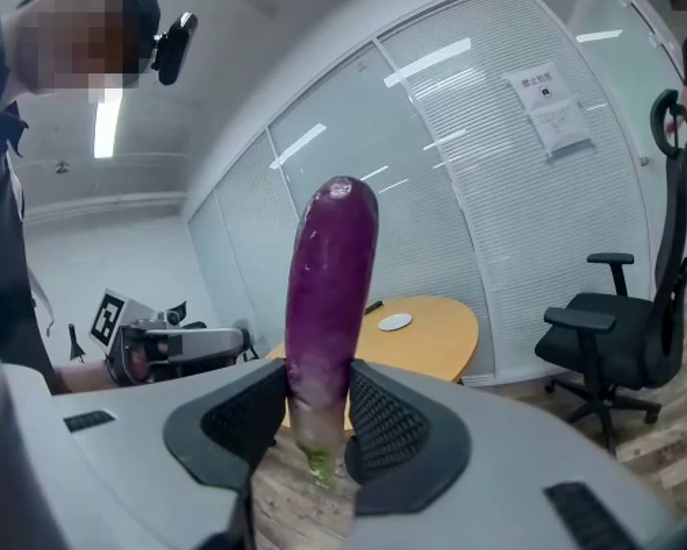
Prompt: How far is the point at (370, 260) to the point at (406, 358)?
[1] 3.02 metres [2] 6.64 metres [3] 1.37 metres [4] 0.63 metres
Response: 4

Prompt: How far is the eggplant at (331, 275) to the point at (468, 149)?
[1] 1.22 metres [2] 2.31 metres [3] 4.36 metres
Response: 1

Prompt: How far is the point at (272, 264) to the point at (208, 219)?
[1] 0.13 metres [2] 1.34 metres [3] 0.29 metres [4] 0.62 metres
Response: 2

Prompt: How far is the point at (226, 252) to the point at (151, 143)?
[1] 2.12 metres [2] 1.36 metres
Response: 1

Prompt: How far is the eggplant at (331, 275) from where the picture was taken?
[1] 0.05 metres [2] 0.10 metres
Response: 2

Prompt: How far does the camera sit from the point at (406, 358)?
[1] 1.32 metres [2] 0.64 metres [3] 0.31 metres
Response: 2

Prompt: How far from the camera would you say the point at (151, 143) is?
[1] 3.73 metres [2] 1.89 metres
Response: 2

